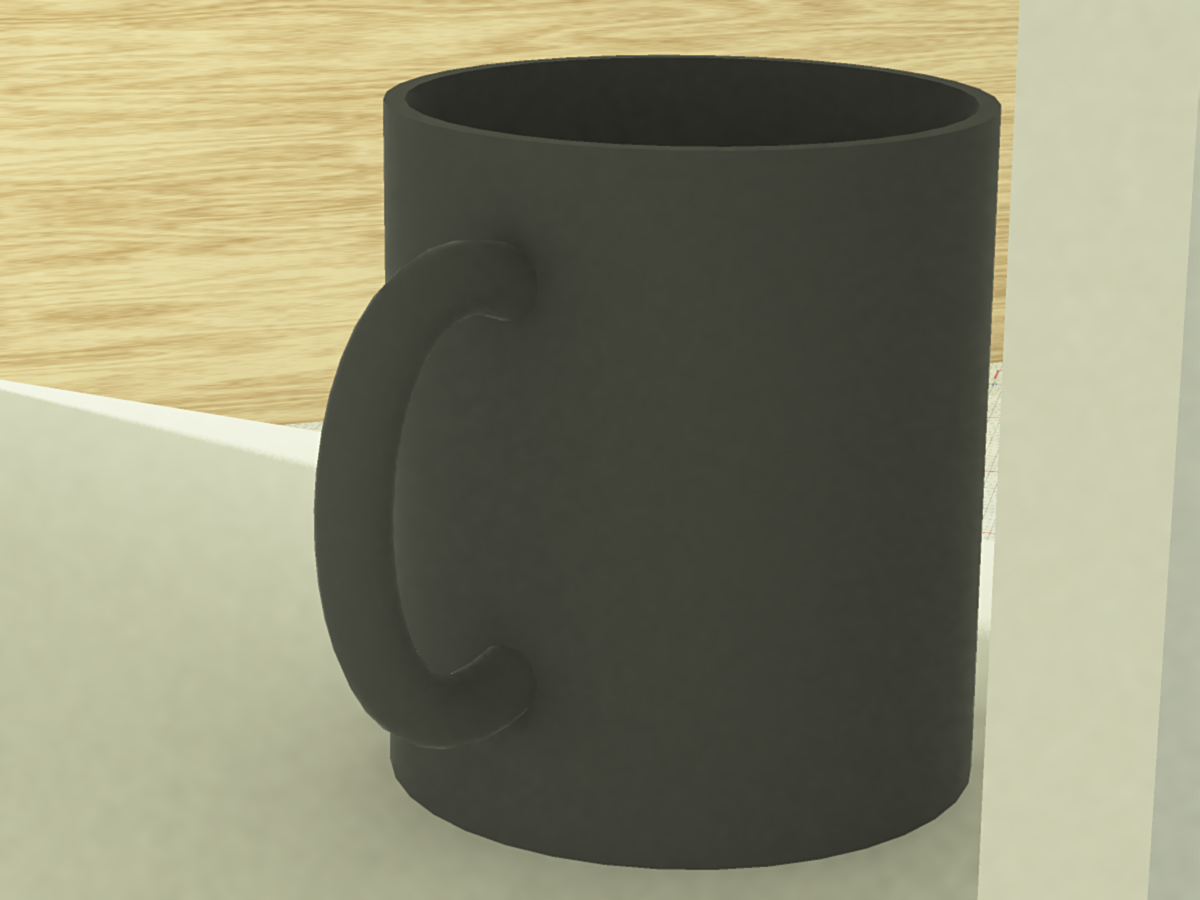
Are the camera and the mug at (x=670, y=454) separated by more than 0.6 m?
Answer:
no
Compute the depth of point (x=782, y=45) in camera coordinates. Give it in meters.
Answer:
around 4.47 m
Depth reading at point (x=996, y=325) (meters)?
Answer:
around 4.73 m
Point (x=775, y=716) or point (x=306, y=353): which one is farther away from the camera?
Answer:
point (x=306, y=353)
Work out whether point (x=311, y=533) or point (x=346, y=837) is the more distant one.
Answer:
point (x=311, y=533)
